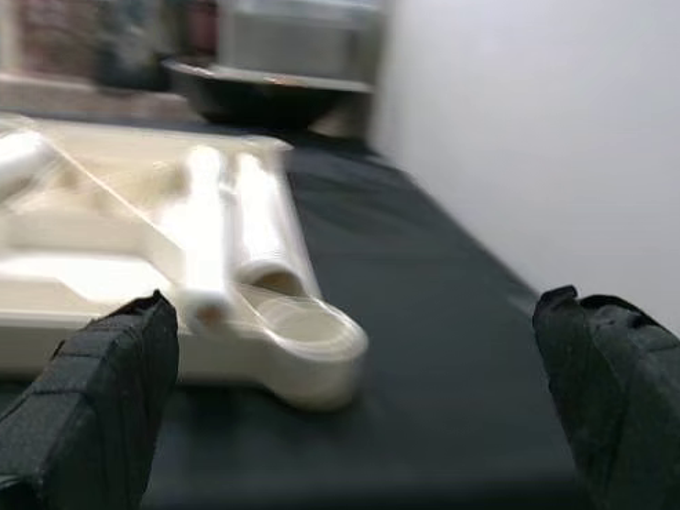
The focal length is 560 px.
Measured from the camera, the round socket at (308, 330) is 32.1 centimetres away.
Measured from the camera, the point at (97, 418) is 7.0 centimetres away.
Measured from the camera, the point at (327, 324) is 32.7 centimetres away.
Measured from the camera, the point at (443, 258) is 53.8 centimetres away.
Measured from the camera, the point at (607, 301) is 9.4 centimetres away.
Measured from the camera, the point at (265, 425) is 29.2 centimetres away.
